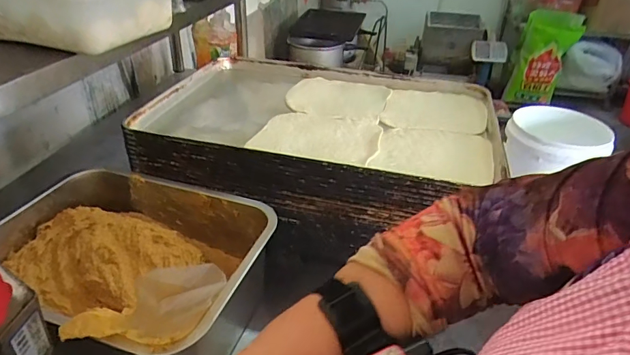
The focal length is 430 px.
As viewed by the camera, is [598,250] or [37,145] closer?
[598,250]

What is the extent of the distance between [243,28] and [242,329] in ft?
3.215

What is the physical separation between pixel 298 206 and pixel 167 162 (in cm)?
22.1

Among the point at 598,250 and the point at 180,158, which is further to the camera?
the point at 180,158

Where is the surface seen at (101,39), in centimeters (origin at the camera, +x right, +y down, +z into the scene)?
(-33.2, -21.5, 66.6)

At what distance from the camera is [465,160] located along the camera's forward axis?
2.262 ft

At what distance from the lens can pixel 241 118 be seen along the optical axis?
2.771ft

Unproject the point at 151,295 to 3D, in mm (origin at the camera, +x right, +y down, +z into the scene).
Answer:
(-137, 99, 359)

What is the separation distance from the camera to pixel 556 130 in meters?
1.651

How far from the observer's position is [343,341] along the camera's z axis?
0.321m

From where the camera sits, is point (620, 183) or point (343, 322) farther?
point (343, 322)

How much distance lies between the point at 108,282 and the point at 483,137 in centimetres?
62.2

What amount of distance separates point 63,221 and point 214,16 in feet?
2.624

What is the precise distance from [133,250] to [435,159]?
1.513ft

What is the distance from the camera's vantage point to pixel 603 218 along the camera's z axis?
0.252m

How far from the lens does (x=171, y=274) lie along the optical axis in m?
0.396

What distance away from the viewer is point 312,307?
0.331m

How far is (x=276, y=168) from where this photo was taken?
2.071 ft

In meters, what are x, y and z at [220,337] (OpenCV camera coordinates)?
(-0.127, 0.216, 0.576)

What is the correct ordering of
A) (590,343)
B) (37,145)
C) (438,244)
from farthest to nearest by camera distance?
(37,145)
(438,244)
(590,343)

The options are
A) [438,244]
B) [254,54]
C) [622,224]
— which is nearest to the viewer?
[622,224]

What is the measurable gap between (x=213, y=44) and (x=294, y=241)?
760mm

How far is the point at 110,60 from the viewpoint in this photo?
2.372ft
